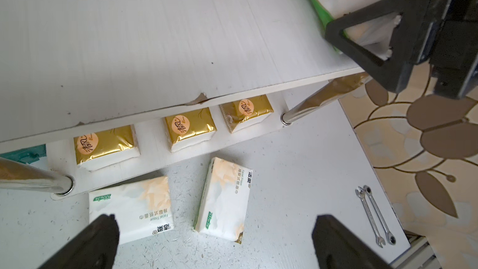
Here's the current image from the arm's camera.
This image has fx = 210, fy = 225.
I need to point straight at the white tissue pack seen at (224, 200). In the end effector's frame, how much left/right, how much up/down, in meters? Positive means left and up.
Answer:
(-0.016, -0.246)
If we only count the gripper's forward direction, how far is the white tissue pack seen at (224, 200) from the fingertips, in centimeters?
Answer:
22.2
